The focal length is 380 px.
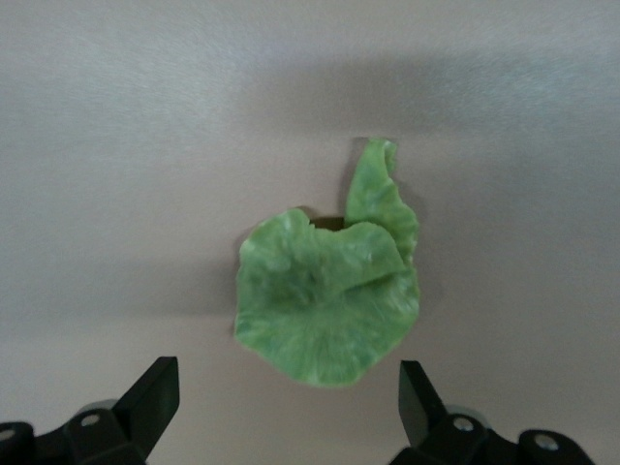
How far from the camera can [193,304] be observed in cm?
23.6

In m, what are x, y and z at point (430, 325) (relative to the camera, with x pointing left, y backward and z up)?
(-0.077, -0.244, -0.058)

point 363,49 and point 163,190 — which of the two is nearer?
point 363,49

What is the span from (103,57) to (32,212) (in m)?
0.10

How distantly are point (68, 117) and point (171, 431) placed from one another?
219mm

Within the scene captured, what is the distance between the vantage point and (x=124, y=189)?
210mm

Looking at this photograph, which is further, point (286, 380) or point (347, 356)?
point (286, 380)

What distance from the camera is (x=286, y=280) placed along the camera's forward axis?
0.22 m

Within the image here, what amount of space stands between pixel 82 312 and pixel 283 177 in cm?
15.5

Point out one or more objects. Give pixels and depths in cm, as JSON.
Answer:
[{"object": "crinkled green lettuce leaf", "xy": [329, 291], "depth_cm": 21.7}]

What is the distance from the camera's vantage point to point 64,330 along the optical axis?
9.49 inches

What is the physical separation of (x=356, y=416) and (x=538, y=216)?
0.18 metres

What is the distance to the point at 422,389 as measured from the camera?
4.91 inches

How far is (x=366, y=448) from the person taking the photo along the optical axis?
0.28 m

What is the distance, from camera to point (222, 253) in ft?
0.74

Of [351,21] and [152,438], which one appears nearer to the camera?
[152,438]

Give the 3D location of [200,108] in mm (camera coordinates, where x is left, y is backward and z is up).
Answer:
(59, -196, 68)

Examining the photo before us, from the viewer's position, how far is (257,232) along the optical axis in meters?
0.21
